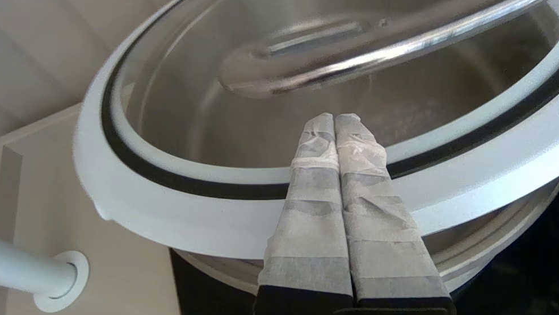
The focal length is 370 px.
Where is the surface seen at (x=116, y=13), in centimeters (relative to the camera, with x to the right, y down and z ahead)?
(-18.4, -16.3, 42.4)

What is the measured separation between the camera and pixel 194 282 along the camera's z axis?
1.091 feet

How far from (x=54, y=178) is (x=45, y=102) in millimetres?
103

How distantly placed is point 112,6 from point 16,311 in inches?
12.65

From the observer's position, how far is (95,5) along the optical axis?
41.0cm

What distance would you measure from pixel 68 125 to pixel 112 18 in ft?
0.501

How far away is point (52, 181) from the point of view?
0.451m

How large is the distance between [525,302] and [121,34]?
1.599ft

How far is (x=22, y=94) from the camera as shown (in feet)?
1.519

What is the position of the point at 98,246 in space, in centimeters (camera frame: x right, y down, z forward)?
(-18.2, 9.0, 38.3)

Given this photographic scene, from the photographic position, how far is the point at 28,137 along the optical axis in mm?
482

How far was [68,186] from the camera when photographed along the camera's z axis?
17.34 inches

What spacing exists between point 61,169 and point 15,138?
0.273 ft

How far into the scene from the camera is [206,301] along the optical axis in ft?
1.053

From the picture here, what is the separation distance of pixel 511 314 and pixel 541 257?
0.055m

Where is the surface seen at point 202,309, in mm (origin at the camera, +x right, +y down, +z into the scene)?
(-65, 128, 318)

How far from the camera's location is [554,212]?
0.988 feet

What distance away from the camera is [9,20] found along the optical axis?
39.8 centimetres
